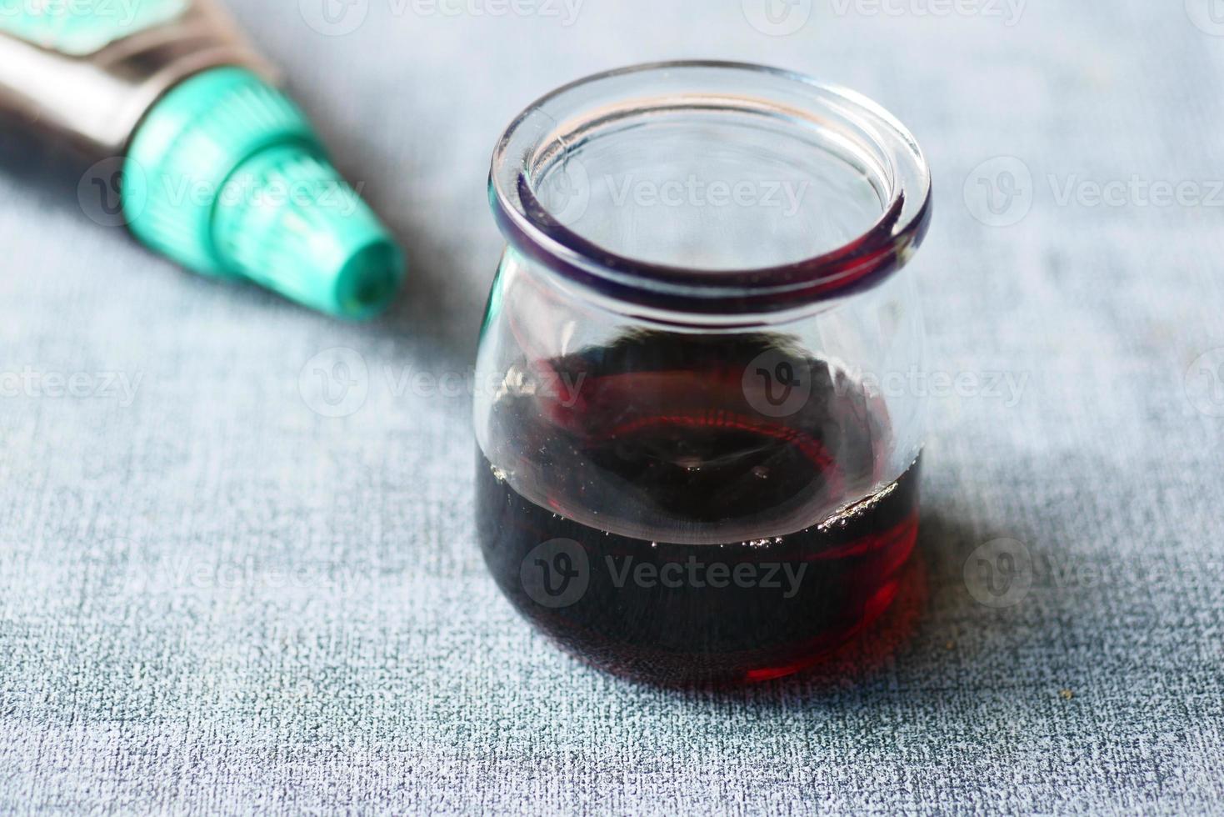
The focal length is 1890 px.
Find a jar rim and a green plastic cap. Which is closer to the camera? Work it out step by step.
Jar rim: at (702, 281), depth: about 19.2 cm
Green plastic cap: at (255, 197), depth: about 26.6 cm
Comparison: 19.2 < 26.6
Answer: jar rim
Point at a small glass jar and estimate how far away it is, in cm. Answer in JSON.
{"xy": [701, 371], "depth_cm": 23.3}
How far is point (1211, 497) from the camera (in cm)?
24.7
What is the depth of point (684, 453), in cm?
22.5
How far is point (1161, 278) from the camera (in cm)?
28.4
